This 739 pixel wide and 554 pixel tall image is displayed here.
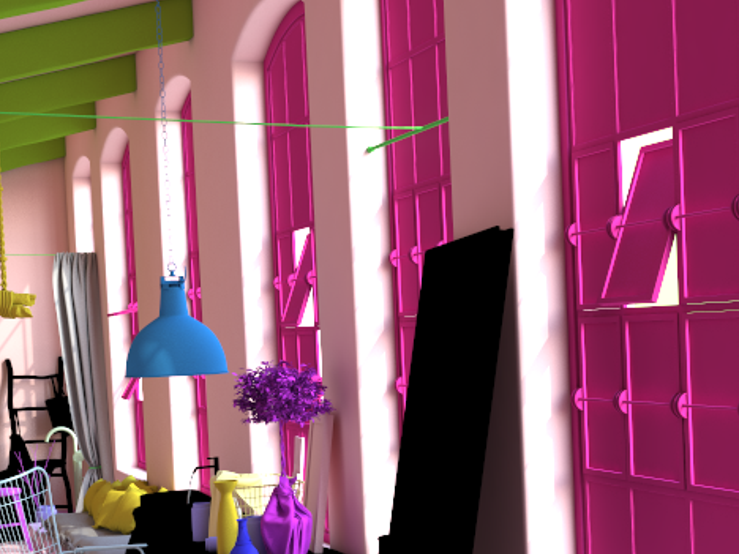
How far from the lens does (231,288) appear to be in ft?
28.8

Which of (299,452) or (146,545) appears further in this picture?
(299,452)

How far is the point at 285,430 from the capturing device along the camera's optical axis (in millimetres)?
8528

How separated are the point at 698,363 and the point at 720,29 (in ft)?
3.27

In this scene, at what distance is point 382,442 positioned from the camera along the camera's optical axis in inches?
261

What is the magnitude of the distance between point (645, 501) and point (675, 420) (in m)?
0.35

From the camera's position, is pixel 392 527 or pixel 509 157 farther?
pixel 392 527

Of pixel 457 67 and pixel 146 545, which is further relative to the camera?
pixel 146 545

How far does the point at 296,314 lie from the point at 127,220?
5589 mm

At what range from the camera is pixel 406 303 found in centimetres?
656

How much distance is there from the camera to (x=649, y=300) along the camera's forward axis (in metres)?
4.29

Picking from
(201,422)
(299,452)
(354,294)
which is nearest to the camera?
(354,294)

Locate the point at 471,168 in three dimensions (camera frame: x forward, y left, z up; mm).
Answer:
(5276, -383, 406)

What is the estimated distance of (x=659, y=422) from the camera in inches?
175

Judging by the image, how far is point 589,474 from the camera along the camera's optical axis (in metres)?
4.88

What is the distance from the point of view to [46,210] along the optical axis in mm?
15266

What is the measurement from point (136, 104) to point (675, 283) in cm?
463

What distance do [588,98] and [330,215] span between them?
2253 millimetres

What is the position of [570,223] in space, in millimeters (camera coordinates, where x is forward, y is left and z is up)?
(4961, -714, 192)

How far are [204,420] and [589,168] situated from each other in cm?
628

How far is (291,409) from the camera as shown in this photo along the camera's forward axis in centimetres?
662

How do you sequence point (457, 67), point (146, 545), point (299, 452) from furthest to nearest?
point (299, 452) > point (146, 545) > point (457, 67)

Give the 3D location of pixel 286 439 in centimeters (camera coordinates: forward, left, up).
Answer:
(851, 50, -99)
